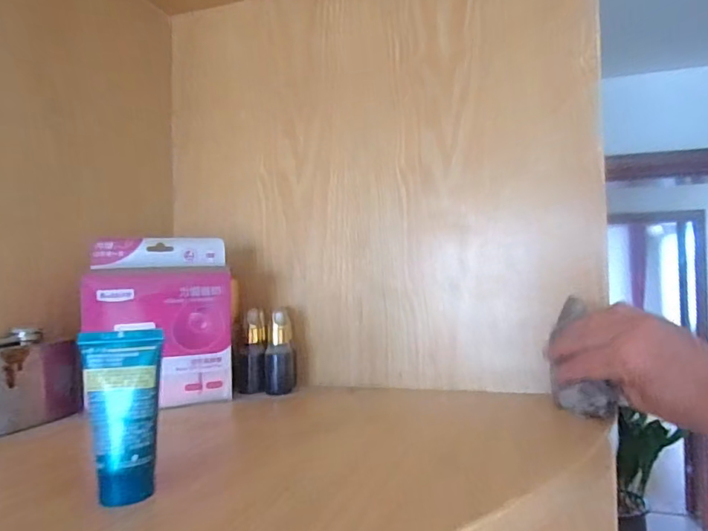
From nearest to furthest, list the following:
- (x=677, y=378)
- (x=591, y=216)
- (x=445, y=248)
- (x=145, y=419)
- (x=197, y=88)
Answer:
(x=145, y=419)
(x=677, y=378)
(x=591, y=216)
(x=445, y=248)
(x=197, y=88)

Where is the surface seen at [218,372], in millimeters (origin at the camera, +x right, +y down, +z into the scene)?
(-130, 103, 500)

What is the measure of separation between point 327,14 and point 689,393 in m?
0.525

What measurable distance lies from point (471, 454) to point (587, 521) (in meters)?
0.239

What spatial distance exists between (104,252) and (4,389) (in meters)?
0.144

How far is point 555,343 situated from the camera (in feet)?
1.496

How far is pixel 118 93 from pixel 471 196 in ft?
1.384

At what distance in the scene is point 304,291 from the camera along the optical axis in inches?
23.08

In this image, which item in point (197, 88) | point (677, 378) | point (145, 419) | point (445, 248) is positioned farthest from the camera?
point (197, 88)

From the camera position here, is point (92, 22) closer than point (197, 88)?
Yes

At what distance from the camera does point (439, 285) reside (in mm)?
540

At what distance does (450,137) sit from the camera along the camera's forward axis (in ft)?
1.783

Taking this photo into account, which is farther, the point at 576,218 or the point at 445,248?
the point at 445,248

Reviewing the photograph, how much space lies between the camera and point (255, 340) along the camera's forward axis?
1.796 feet

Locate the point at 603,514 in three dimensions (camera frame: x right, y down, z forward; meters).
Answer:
(0.232, 0.232, 0.458)

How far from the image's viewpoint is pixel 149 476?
0.291m

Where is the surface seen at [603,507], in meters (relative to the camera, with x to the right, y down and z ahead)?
(0.232, 0.225, 0.457)

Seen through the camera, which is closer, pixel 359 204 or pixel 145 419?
pixel 145 419

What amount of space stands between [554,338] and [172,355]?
352mm

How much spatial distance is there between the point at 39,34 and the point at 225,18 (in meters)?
0.193

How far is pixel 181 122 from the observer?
63.4cm

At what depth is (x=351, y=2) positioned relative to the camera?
0.582 metres

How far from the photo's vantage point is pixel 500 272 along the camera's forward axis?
50.9 cm
